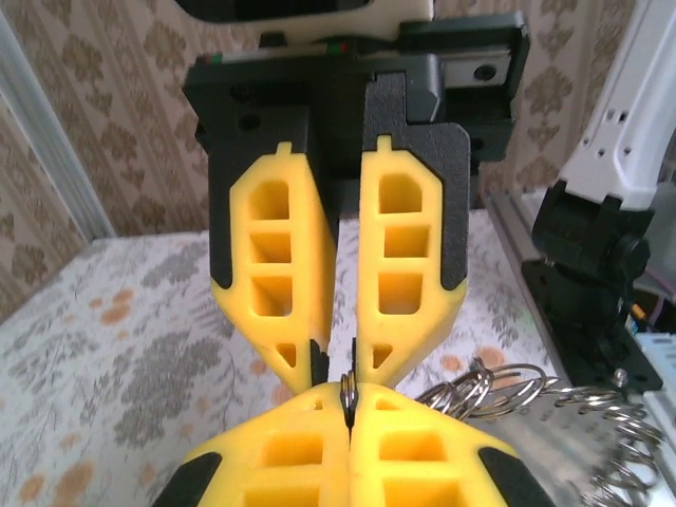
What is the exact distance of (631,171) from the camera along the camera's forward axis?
323 mm

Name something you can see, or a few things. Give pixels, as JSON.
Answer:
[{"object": "keyring", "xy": [348, 388]}]

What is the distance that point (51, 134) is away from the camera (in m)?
0.697

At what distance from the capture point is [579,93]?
60.7 cm

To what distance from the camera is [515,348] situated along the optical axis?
0.418 metres

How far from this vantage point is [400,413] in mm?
76

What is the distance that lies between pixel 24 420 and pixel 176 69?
51.1cm

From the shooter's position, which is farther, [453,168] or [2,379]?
[2,379]

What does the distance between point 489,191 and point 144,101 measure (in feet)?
1.948

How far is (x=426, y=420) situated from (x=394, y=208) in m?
0.056

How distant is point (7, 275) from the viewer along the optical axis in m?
0.635

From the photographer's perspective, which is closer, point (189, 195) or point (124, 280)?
point (124, 280)

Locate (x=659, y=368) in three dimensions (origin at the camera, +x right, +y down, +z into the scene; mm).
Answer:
(294, 105, 376)

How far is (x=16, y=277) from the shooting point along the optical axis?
0.648 meters

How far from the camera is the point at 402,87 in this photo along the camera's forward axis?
0.337 ft

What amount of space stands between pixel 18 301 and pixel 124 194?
24.7 centimetres

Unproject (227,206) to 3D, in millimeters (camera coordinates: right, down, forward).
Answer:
(-29, -12, 105)

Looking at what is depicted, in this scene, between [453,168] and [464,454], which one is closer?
[464,454]
